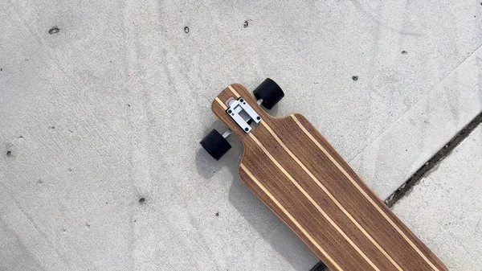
**Question:** how wide would u say the black wheel @ (215, 145) is
**Answer:** approximately 0.05 m

**Question:** Depth of the black wheel @ (215, 145) from the viewer?
**Answer:** approximately 1.74 m

**Question:** how big is the skateboard truck @ (242, 117) lengthwise
**Answer:** approximately 0.25 m

